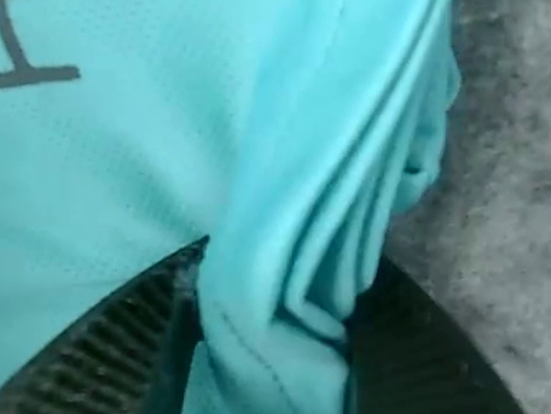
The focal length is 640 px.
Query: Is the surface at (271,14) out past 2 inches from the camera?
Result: yes
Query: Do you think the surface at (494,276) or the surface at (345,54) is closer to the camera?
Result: the surface at (345,54)
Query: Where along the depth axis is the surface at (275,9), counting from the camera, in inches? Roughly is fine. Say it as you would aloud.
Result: four inches
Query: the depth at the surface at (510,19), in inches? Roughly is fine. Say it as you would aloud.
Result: four inches
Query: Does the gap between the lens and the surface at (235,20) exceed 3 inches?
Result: yes
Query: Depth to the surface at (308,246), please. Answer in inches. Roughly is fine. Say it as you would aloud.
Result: four inches
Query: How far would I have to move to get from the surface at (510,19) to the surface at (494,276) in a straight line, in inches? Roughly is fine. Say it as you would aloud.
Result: two inches
